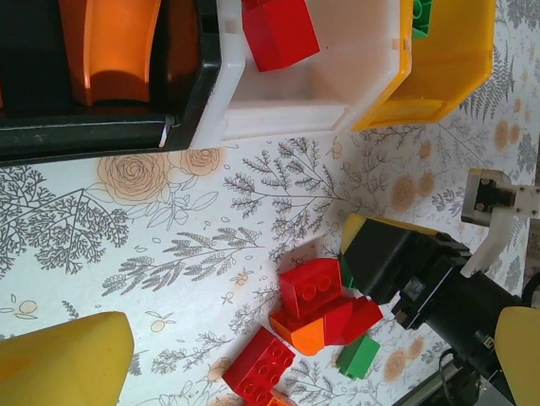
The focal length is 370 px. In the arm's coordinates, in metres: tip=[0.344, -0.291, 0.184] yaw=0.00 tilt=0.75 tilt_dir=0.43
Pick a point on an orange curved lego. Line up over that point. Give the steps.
Orange curved lego: pixel (108, 0)
Spot straight below the gripper: (133, 216)
Error right in the picture: about -0.014 m
Error up in the picture: about 0.105 m
Picture right, in the arm's axes = (cos(yaw), sin(yaw)) = (cos(0.00), sin(0.00)) = (1.000, 0.000)
Picture up, in the arm's axes = (-sin(yaw), cos(yaw)) = (0.000, 1.000)
Move = error right * picture right + error up * picture up = -0.014 * (1.000, 0.000) + 0.105 * (0.000, 1.000) = (-0.014, 0.105) m
Target = tip + move = (0.344, -0.291) + (-0.014, 0.105) = (0.330, -0.186) m
Distance to move = sqrt((-0.014)^2 + 0.105^2) = 0.106 m
Lined up to begin with (within 0.02 m)? 0.106 >= 0.02, so no
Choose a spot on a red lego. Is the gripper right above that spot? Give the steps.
Red lego: pixel (279, 28)
Spot straight below the gripper: (133, 216)
Error right in the picture: about 0.082 m
Error up in the picture: about 0.110 m
Picture right, in the arm's axes = (cos(yaw), sin(yaw)) = (cos(0.00), sin(0.00)) = (1.000, 0.000)
Picture up, in the arm's axes = (-sin(yaw), cos(yaw)) = (0.000, 1.000)
Move = error right * picture right + error up * picture up = 0.082 * (1.000, 0.000) + 0.110 * (0.000, 1.000) = (0.082, 0.110) m
Target = tip + move = (0.344, -0.291) + (0.082, 0.110) = (0.426, -0.181) m
Distance to move = sqrt(0.082^2 + 0.110^2) = 0.137 m
Lined up (within 0.02 m)? 0.137 >= 0.02, so no
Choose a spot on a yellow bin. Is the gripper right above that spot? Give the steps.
Yellow bin: pixel (451, 58)
Spot straight below the gripper: (133, 216)
Error right in the picture: about 0.251 m
Error up in the picture: about 0.108 m
Picture right, in the arm's axes = (cos(yaw), sin(yaw)) = (cos(0.00), sin(0.00)) = (1.000, 0.000)
Picture up, in the arm's axes = (-sin(yaw), cos(yaw)) = (0.000, 1.000)
Move = error right * picture right + error up * picture up = 0.251 * (1.000, 0.000) + 0.108 * (0.000, 1.000) = (0.251, 0.108) m
Target = tip + move = (0.344, -0.291) + (0.251, 0.108) = (0.595, -0.183) m
Distance to move = sqrt(0.251^2 + 0.108^2) = 0.273 m
Lined up (within 0.02 m)? 0.273 >= 0.02, so no
